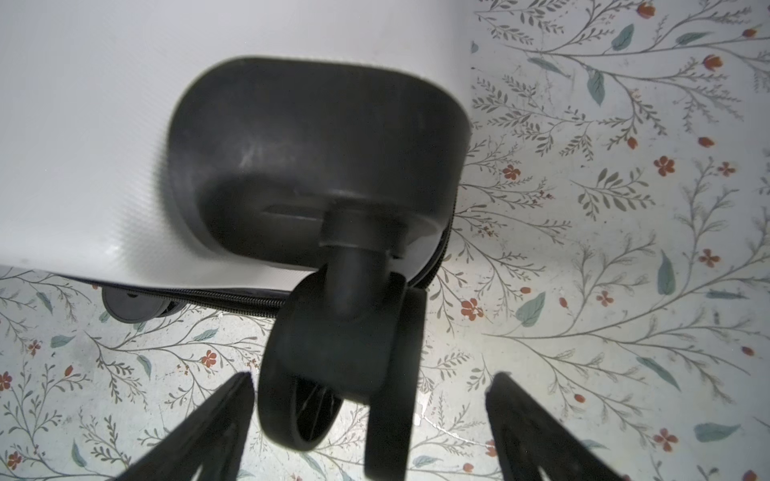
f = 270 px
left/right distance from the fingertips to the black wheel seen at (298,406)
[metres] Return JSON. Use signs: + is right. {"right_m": -0.021}
